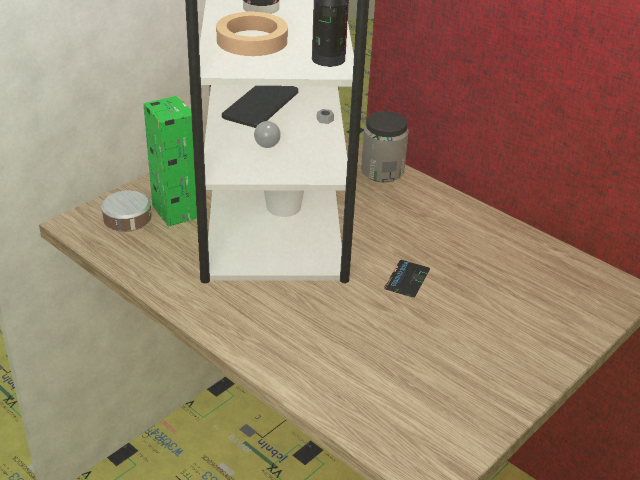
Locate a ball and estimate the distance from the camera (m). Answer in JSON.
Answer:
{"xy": [267, 134], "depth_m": 1.439}

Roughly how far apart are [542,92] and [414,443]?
2.973ft

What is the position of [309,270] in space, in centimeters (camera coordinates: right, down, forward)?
(-1.7, 5.0, 150.2)

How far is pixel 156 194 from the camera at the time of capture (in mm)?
1609

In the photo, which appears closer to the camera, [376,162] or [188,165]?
[188,165]

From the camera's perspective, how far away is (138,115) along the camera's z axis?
6.358 ft

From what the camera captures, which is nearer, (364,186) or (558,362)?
(558,362)

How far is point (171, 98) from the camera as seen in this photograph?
154.4cm

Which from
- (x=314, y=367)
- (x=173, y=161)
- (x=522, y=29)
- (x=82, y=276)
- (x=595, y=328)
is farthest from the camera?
(x=82, y=276)

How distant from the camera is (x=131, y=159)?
1978mm

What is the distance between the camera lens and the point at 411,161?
7.180 ft

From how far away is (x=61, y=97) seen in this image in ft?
5.803

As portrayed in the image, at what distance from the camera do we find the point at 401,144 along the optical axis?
1698mm

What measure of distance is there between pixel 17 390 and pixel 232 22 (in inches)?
42.61

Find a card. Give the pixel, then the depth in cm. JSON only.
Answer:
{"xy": [407, 278], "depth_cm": 151.0}

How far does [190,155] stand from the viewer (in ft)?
5.064

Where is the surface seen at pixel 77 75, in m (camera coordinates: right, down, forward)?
(-0.472, -0.320, 1.774)

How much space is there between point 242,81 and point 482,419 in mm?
578

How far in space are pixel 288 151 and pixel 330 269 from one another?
207 millimetres
